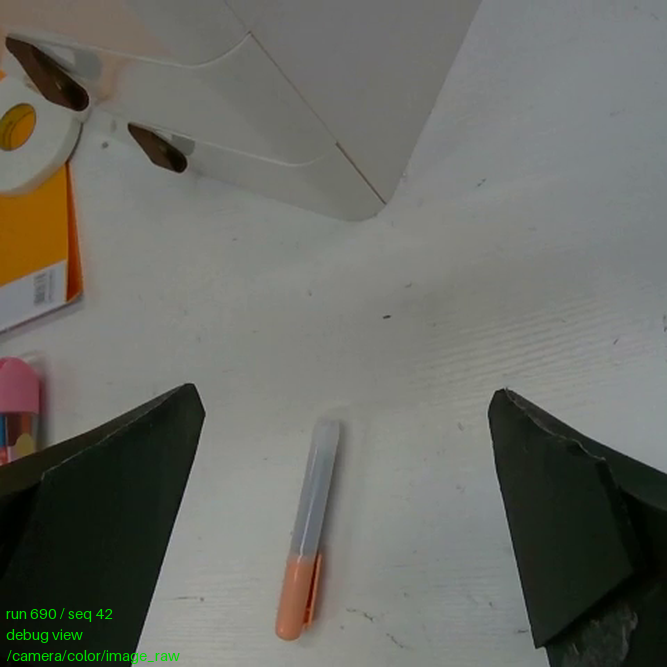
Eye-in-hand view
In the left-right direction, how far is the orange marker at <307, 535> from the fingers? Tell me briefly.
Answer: Roughly 2.6 centimeters left.
